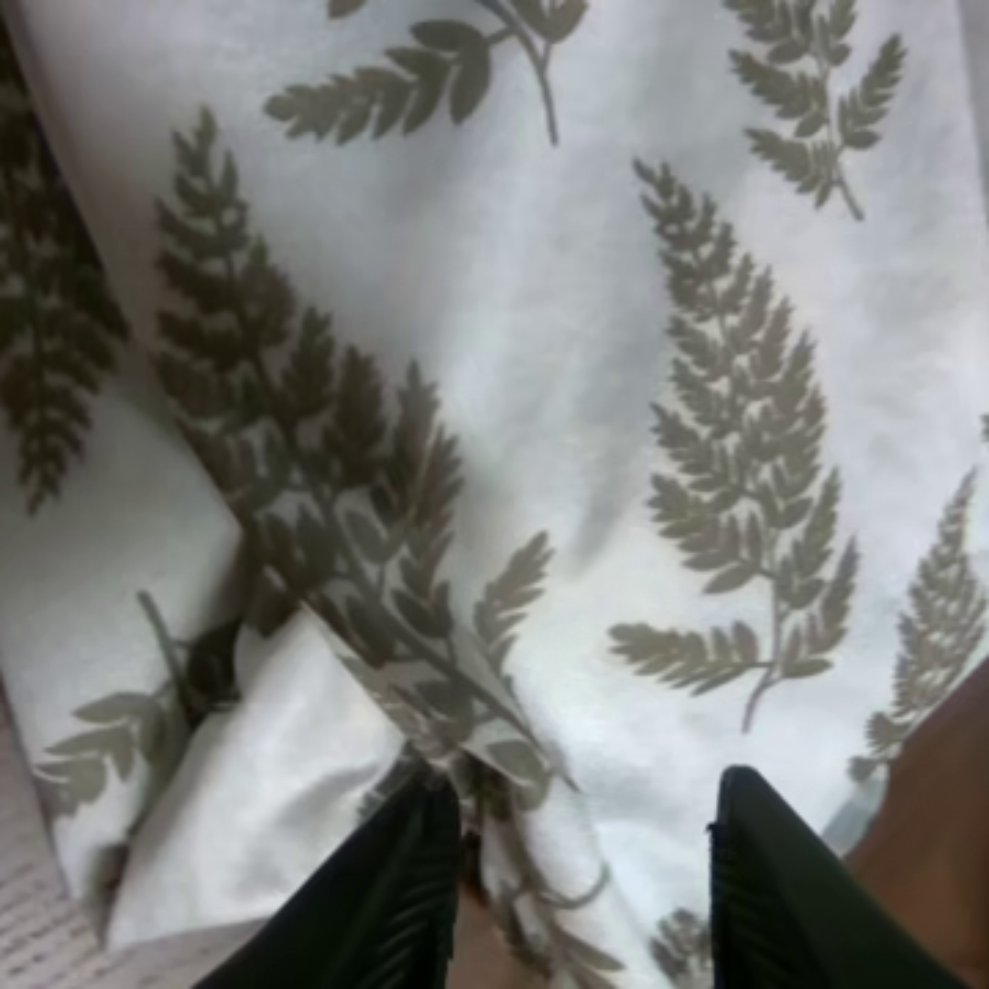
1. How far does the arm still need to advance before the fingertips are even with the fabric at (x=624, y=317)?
Around 0.063 m.
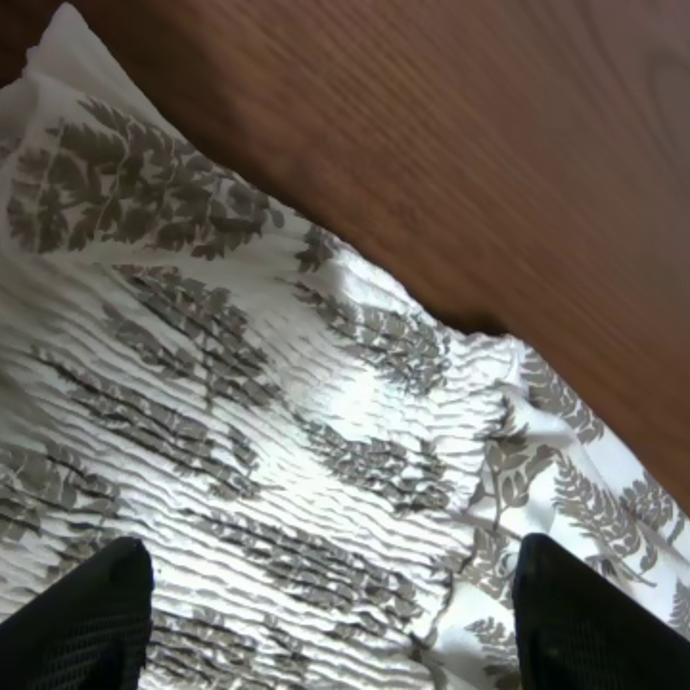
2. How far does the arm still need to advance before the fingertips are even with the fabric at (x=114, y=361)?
Around 0.060 m.
